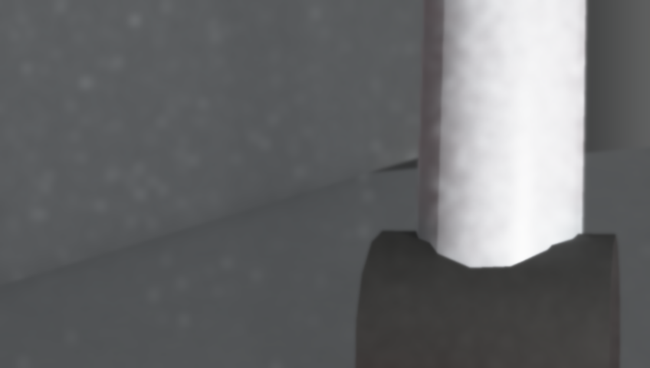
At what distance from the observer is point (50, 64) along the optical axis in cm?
373.4

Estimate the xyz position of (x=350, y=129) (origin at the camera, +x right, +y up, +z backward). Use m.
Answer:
(0.100, 0.214, -4.941)

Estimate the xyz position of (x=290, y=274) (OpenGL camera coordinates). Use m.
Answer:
(-0.098, -0.258, -3.617)

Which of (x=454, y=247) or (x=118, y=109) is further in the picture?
(x=118, y=109)

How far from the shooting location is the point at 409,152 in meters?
5.283

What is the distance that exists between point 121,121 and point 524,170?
11.849 feet

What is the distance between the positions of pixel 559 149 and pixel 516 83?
29 millimetres

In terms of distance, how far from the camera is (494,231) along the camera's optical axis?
0.440 m

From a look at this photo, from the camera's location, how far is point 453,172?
17.68 inches

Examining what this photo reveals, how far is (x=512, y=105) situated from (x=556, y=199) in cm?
3.7

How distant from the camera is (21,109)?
3.665 metres

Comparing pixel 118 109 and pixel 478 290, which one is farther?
pixel 118 109

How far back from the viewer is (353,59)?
4.920 metres

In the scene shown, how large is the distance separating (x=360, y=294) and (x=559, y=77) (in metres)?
0.105

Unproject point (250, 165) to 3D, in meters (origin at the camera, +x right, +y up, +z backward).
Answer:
(-0.265, 0.067, -4.485)

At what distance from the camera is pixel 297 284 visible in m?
3.503

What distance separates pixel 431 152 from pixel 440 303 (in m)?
0.058

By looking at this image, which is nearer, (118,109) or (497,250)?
(497,250)

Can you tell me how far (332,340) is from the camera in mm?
3015

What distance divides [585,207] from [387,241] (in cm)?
390.1

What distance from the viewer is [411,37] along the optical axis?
17.132 ft
